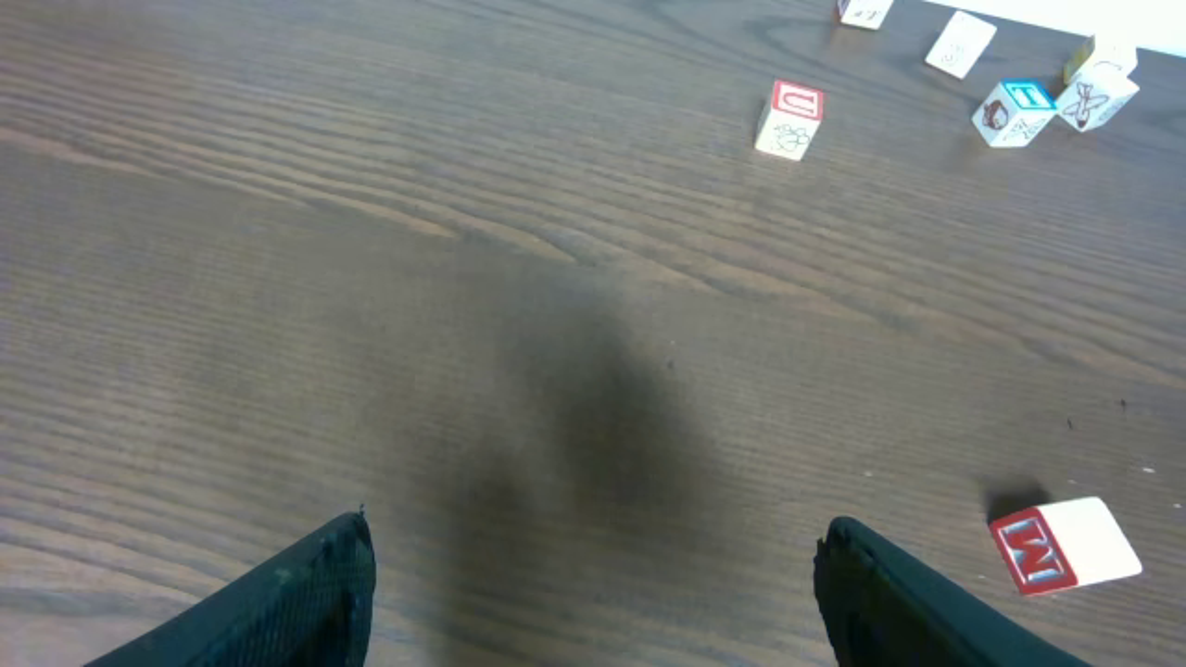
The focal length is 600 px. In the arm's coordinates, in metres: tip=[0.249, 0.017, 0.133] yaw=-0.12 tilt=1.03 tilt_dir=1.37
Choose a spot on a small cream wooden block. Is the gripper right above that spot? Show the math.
Small cream wooden block: pixel (1060, 540)
Going straight down, the gripper lands at: (538, 641)
Offset right in the image ≈ 0.194 m
Offset up in the image ≈ 0.035 m
Image right, in the arm's axes = (cos(yaw), sin(yaw)) = (cos(-0.12), sin(-0.12)) = (0.993, -0.120)
Image up, in the arm's axes = (-sin(yaw), cos(yaw)) = (0.120, 0.993)
Move = offset right * image right + offset up * image up = 0.194 * (0.993, -0.120) + 0.035 * (0.120, 0.993) = (0.197, 0.011) m
Target = tip + move = (0.249, 0.017) + (0.197, 0.011) = (0.446, 0.028) m
Length of the move = sqrt(0.197^2 + 0.011^2) = 0.197 m
Lined up (within 0.02 m)? 0.197 >= 0.02, so no
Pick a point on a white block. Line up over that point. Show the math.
White block: pixel (1020, 110)
Going straight down, the gripper lands at: (538, 641)
Offset right in the image ≈ 0.285 m
Offset up in the image ≈ 0.302 m
Image right, in the arm's axes = (cos(yaw), sin(yaw)) = (cos(-0.12), sin(-0.12)) = (0.993, -0.120)
Image up, in the arm's axes = (-sin(yaw), cos(yaw)) = (0.120, 0.993)
Move = offset right * image right + offset up * image up = 0.285 * (0.993, -0.120) + 0.302 * (0.120, 0.993) = (0.319, 0.266) m
Target = tip + move = (0.249, 0.017) + (0.319, 0.266) = (0.568, 0.283) m
Length of the move = sqrt(0.319^2 + 0.266^2) = 0.415 m
Lined up already (within 0.02 m)? 0.415 >= 0.02, so no
